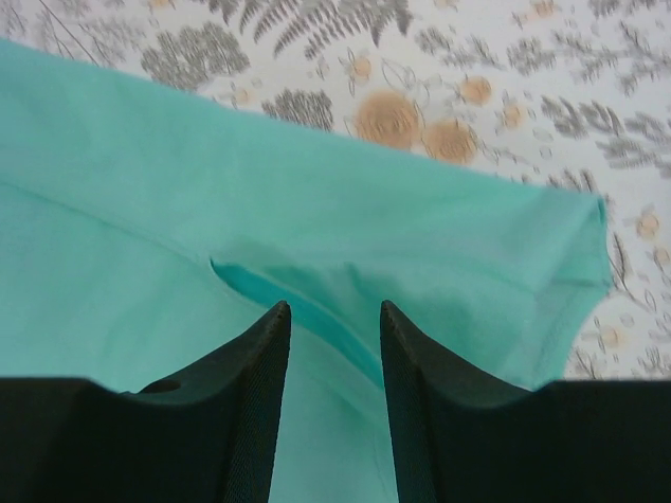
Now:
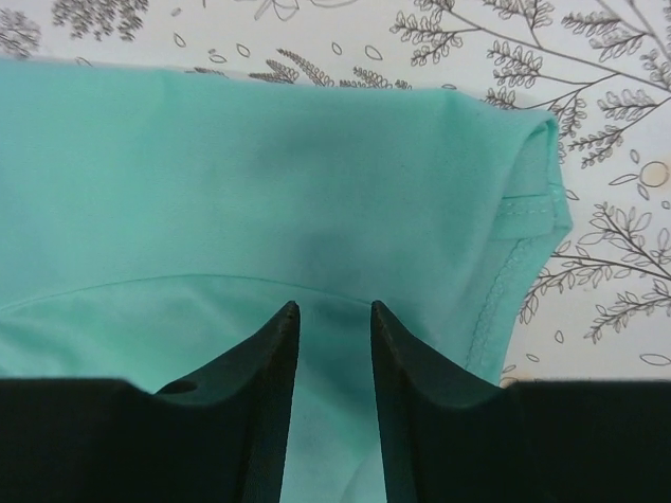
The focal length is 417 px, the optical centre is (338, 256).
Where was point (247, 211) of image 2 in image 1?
[346, 302]
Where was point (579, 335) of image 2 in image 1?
hidden
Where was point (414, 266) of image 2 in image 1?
hidden
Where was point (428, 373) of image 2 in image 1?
on the gripper
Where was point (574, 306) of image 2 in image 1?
hidden
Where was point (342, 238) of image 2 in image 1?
hidden
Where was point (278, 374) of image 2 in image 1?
on the gripper
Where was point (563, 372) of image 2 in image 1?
hidden
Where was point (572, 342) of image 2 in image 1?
hidden
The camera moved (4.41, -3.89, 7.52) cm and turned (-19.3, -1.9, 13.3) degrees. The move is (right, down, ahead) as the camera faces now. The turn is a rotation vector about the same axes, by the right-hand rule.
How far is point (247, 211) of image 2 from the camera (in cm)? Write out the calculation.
Same point in image 1: (346, 302)
Lens distortion: small
Corrected for the turn = (346, 302) rotated by (19.3, 1.9, -13.3) degrees = (354, 156)
Shift in x = 354 - 247 = 107 px
Pixels from centre = 354 - 338 = 16 px
Depth = (focal length * move right - pixels from centre * move ahead) / shift = (417 * 4.41 - 16 * 7.52) / 107 = (1838.97 - 120.32) / 107 = 1718.65 / 107 = 16.1 cm
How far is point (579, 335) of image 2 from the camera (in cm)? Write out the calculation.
Same point in image 1: hidden, so can't triangulate
Depth by eye ≈ 15.9 cm
